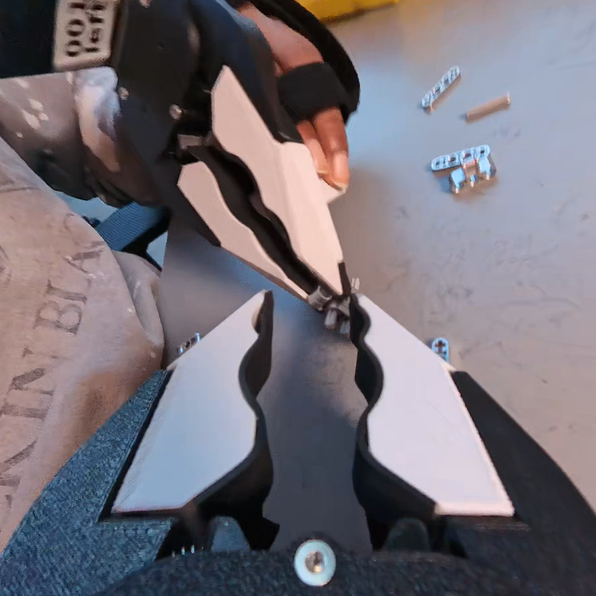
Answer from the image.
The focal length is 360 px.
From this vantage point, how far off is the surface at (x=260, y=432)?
7.6 centimeters
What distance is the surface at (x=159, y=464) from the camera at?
6.9 centimeters
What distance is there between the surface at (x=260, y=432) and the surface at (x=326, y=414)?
11.0 centimeters
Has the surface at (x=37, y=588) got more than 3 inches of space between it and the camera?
nope
